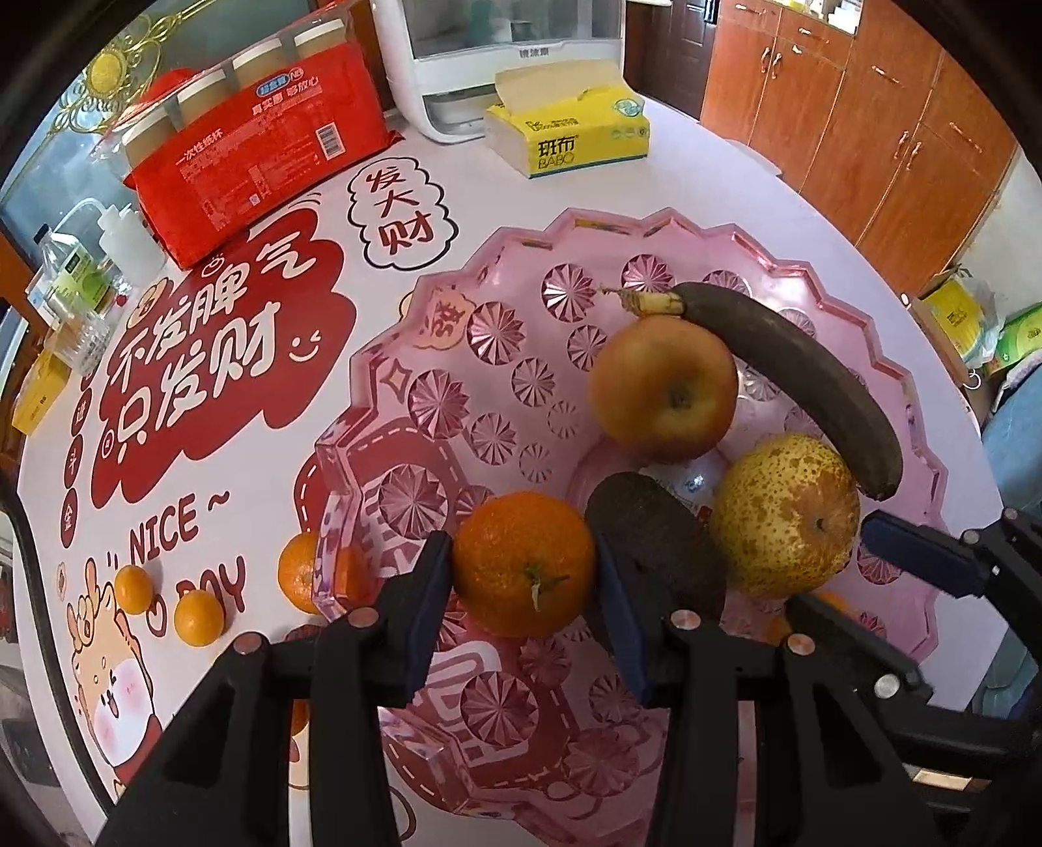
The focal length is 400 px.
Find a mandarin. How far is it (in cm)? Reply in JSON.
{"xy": [525, 564], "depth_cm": 9.8}
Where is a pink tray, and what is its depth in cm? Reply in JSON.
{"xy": [417, 307], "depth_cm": 15.3}
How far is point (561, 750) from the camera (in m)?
0.108
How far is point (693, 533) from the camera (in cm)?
12.8
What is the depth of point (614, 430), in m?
0.157
